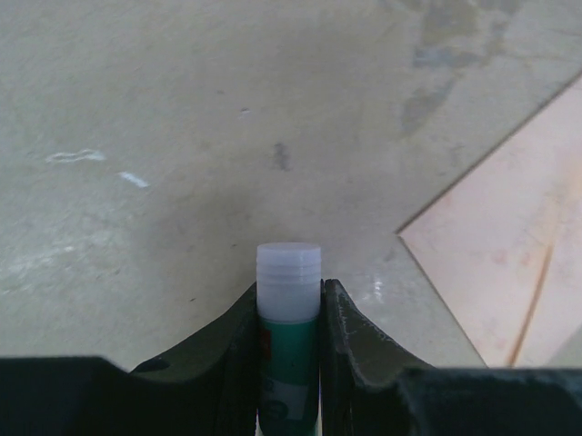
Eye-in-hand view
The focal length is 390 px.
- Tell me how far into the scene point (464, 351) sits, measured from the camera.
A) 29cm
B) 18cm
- B
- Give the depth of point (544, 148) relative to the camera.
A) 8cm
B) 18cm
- B
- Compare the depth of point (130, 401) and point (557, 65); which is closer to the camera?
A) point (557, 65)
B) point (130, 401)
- B
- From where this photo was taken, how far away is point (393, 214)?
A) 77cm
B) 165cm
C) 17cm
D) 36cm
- C
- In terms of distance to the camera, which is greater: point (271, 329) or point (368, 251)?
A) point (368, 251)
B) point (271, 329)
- A
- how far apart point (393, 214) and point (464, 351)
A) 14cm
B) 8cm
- B
